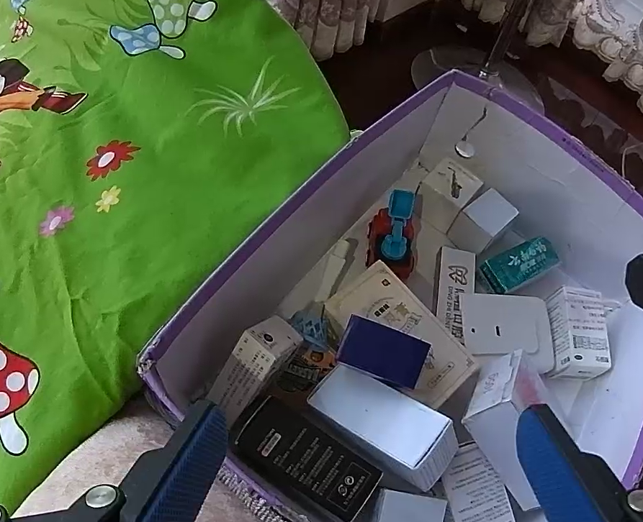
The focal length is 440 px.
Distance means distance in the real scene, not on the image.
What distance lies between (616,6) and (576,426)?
1446mm

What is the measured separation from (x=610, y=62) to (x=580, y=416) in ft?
4.80

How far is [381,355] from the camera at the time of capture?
0.791 ft

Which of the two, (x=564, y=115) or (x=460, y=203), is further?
(x=564, y=115)

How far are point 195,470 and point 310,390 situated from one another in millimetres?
192

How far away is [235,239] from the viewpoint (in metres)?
0.23

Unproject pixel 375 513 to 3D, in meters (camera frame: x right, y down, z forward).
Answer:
(0.029, 0.151, 0.234)

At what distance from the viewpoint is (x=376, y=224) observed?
13.72 inches

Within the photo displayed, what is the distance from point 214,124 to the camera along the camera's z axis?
264 mm

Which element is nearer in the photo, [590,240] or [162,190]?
[162,190]

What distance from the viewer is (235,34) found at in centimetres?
28.2

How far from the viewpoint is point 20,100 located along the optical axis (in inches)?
10.99

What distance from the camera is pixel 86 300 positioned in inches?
8.13

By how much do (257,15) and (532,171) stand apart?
246mm

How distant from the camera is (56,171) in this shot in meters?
0.25

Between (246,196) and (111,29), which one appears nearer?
(246,196)

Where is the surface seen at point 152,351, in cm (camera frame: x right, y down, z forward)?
(-7.9, 4.0, 19.2)

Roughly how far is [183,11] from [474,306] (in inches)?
12.23

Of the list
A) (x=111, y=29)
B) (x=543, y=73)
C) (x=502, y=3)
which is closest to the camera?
(x=111, y=29)

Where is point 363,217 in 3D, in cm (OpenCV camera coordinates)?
(3.4, -3.6, 36.9)

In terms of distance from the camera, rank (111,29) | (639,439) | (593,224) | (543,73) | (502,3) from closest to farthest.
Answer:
1. (639,439)
2. (111,29)
3. (593,224)
4. (502,3)
5. (543,73)

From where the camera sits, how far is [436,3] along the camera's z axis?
1.38 m

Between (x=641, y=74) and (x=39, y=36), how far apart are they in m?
1.61
